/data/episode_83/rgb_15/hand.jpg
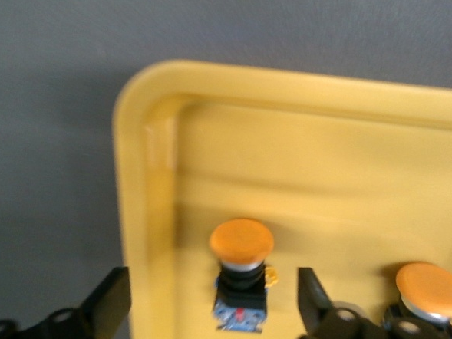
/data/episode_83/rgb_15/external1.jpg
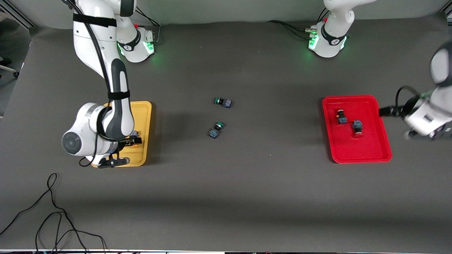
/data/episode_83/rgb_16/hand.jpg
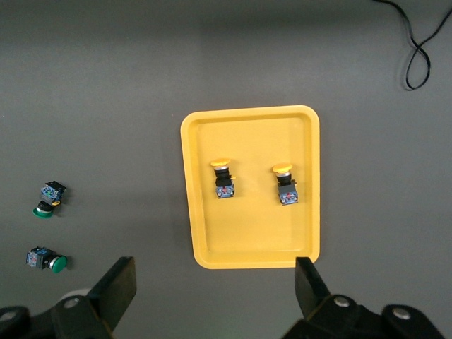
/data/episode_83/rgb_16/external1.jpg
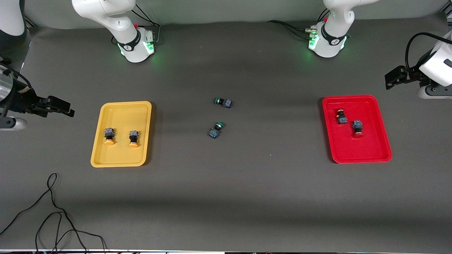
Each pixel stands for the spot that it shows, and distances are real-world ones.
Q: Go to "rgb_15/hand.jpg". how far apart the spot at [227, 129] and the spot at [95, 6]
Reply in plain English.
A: The spot at [227, 129] and the spot at [95, 6] are 10.0 centimetres apart.
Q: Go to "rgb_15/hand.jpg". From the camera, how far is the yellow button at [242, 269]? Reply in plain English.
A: The image puts the yellow button at [242, 269] at a depth of 17.7 centimetres.
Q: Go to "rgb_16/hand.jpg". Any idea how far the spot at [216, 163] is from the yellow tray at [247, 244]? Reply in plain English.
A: distance from the spot at [216, 163] to the yellow tray at [247, 244] is roughly 20.2 centimetres
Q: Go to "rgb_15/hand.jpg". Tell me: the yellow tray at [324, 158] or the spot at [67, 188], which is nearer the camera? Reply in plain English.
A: From the camera's viewpoint, the closer of the yellow tray at [324, 158] and the spot at [67, 188] is the yellow tray at [324, 158].
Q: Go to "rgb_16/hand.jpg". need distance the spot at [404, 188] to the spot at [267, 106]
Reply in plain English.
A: Measured point to point, the spot at [404, 188] and the spot at [267, 106] are 32.3 centimetres apart.
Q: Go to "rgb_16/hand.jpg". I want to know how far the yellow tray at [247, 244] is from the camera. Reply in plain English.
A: The range from the camera to the yellow tray at [247, 244] is 60.4 centimetres.
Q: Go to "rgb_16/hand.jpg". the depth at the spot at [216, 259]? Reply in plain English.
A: The distance from the camera to the spot at [216, 259] is 59.9 centimetres.
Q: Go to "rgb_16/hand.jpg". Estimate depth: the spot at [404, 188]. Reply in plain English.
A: As far as I can tell, the spot at [404, 188] is 55.1 centimetres from the camera.
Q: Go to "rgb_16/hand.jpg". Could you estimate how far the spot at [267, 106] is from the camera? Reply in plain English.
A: The image puts the spot at [267, 106] at a depth of 54.1 centimetres.
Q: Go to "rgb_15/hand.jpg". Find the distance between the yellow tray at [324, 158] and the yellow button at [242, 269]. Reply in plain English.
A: The yellow tray at [324, 158] and the yellow button at [242, 269] sit about 8.4 centimetres from each other.
